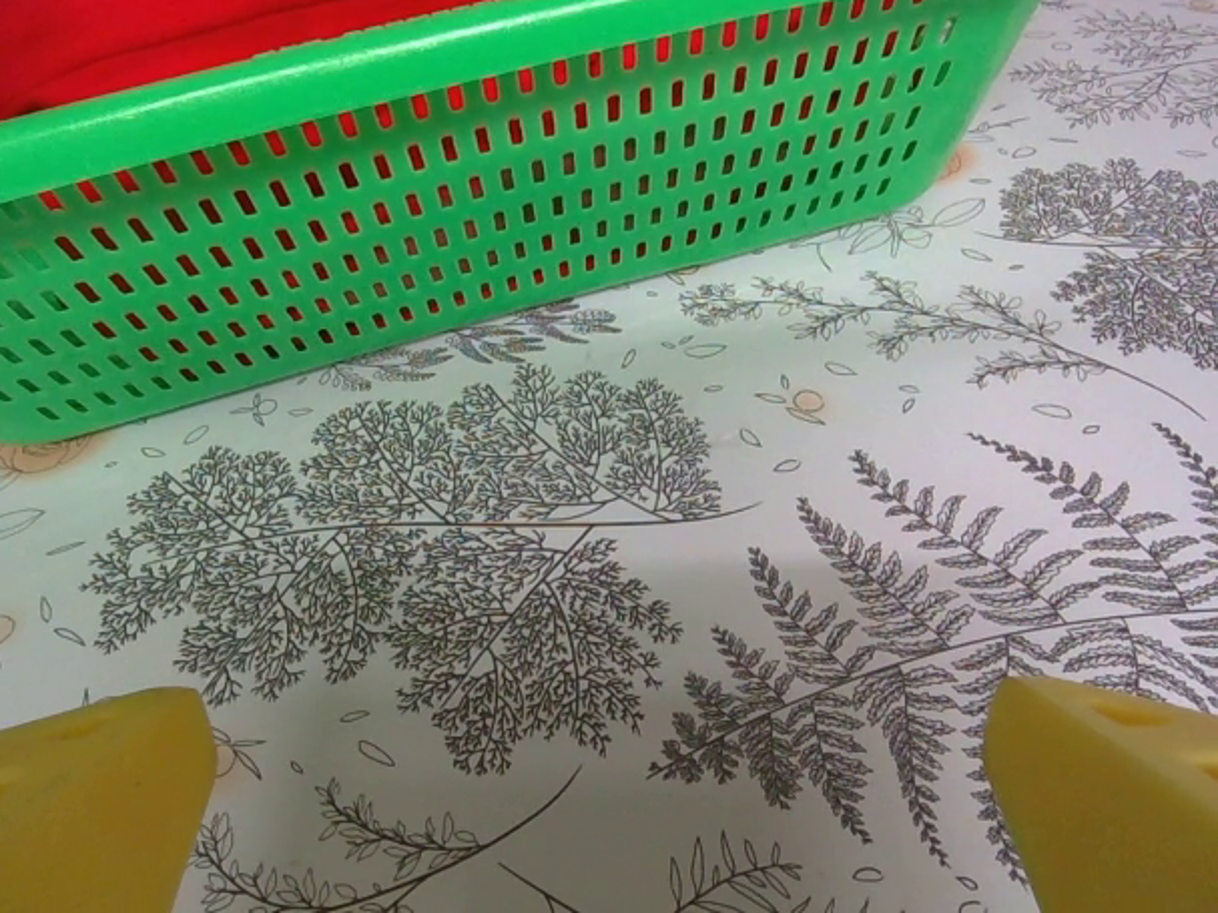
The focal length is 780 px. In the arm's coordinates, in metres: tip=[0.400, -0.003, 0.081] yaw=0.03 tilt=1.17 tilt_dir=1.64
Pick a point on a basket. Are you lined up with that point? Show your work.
Basket: pixel (155, 249)
Where the gripper would land, going straight down: (629, 850)
Gap right in the picture ≈ -0.092 m
Gap up in the picture ≈ 0.101 m
Picture right, in the arm's axes = (cos(yaw), sin(yaw)) = (cos(0.03), sin(0.03)) = (1.000, 0.030)
Picture up, in the arm's axes = (-sin(yaw), cos(yaw)) = (-0.030, 1.000)
Move = gap right × picture right + gap up × picture up = -0.092 × (1.000, 0.030) + 0.101 × (-0.030, 1.000) = (-0.095, 0.098) m
Goal = tip + move = (0.400, -0.003) + (-0.095, 0.098) = (0.305, 0.095) m
Distance to move = √((-0.095)² + 0.098²) = 0.136 m
Lined up (within 0.02 m)? 0.136 ≥ 0.02, so no
